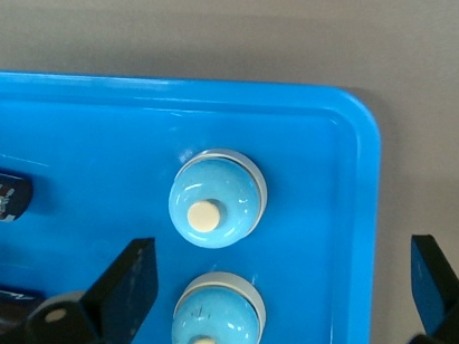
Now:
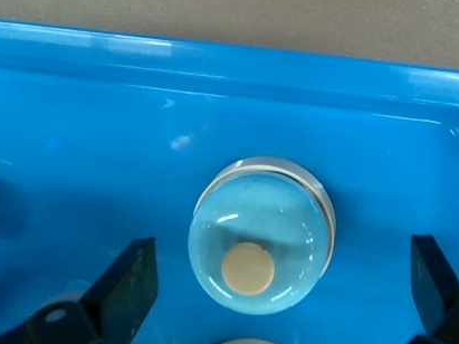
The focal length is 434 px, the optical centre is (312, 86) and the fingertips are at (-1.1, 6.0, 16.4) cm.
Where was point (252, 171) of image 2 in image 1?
[208, 158]
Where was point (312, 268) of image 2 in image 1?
[247, 216]
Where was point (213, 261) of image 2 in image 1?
[183, 213]
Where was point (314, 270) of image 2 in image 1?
[248, 217]
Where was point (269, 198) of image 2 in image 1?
[217, 173]
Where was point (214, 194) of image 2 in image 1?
[183, 173]
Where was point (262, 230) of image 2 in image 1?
[212, 193]
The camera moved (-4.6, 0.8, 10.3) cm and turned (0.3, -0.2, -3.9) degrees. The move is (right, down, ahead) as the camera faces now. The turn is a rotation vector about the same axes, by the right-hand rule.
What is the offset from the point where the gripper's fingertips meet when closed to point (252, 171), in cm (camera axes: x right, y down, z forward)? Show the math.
Match in image 1: (208, 158)
Lens distortion: small
Corrected for the turn = (208, 158) rotated by (-0.3, 0.2, 3.9) degrees = (205, 153)
Disparity in x = 205 - 252 = -47 px
Pixels from centre = 205 - 312 = -107 px
Depth = (focal length · move right - pixels from centre · move ahead) / disparity = (434 · (-4.6) - (-107) · 10.3) / (-47) = (-1996.4 - (-1102.1)) / (-47) = -894.3 / (-47) = 19.0 cm
Right of the camera = (x - centre x) · depth / focal length = (252 - 312) · 19.0 / 434 = -2.6 cm
Down from the camera = (y - centre y) · depth / focal length = (171 - 86) · 19.0 / 434 = 3.7 cm
Offset = (right, down, depth) - fingertips = (-2.6, 3.7, 19.0) - (-1.1, 6.0, 16.4) = (-1.5, -2.3, 2.6) cm
Is that point where the fingertips would close? no
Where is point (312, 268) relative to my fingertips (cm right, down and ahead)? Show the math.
Match in image 1: (247, 216)
Lens distortion: small
Corrected for the turn = (247, 216) rotated by (-0.3, 0.2, 3.9) degrees = (240, 214)
Disparity in x = 240 - 312 = -72 px
Pixels from centre = 240 - 312 = -72 px
Depth = (focal length · move right - pixels from centre · move ahead) / disparity = (434 · (-4.6) - (-72) · 10.3) / (-72) = (-1996.4 - (-741.6)) / (-72) = -1254.8 / (-72) = 17.4 cm
Right of the camera = (x - centre x) · depth / focal length = (312 - 312) · 17.4 / 434 = 0.0 cm
Down from the camera = (y - centre y) · depth / focal length = (268 - 86) · 17.4 / 434 = 7.3 cm
Offset = (right, down, depth) - fingertips = (0.0, 7.3, 17.4) - (-1.1, 6.0, 16.4) = (1.1, 1.3, 1.0) cm
Is that point where the fingertips would close? maybe
